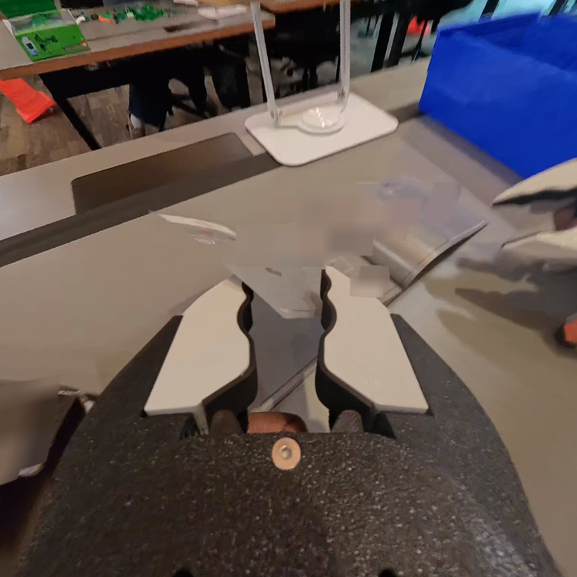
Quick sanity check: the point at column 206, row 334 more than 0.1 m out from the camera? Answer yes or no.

no

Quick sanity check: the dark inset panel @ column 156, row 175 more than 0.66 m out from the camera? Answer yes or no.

no

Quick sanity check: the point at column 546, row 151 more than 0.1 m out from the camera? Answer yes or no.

yes

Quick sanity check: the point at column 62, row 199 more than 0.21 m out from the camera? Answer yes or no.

yes

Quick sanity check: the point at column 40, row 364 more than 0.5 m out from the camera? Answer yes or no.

no

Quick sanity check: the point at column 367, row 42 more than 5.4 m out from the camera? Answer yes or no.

no

